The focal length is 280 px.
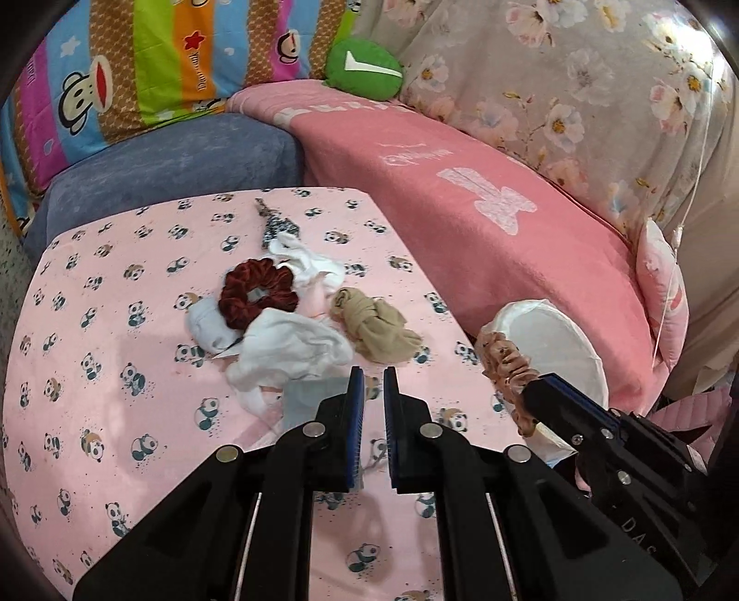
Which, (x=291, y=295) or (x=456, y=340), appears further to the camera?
(x=456, y=340)

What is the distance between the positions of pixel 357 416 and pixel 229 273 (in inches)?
7.91

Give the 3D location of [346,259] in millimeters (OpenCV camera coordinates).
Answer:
(-41, -59, 381)

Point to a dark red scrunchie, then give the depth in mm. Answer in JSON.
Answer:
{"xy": [257, 296], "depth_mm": 258}

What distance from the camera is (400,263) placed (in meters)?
0.403

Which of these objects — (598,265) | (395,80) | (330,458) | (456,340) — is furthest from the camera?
(395,80)

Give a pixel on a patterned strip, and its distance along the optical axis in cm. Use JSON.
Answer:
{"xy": [277, 224], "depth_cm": 36.1}

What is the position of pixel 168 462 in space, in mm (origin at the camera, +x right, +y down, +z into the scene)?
(-182, 139, 170)

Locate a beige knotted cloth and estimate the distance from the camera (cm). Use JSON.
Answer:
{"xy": [374, 326], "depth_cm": 27.8}

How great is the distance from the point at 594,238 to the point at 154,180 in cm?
113.5

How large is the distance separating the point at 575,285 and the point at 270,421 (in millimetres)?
550

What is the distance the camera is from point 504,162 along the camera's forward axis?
31.97 inches

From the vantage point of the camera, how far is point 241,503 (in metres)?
0.055

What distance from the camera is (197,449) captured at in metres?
0.188

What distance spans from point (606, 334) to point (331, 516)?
0.528 m

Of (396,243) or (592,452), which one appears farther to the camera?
(396,243)

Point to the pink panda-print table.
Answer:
(116, 416)

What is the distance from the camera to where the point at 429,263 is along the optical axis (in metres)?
0.573

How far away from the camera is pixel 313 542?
167 mm

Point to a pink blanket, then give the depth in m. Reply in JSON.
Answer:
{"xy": [485, 222], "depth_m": 0.484}

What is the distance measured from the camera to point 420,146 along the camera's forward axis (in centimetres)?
66.5

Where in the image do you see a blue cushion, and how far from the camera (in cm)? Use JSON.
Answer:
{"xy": [176, 167], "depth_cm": 45.7}

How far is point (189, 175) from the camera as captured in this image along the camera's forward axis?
18.77 inches
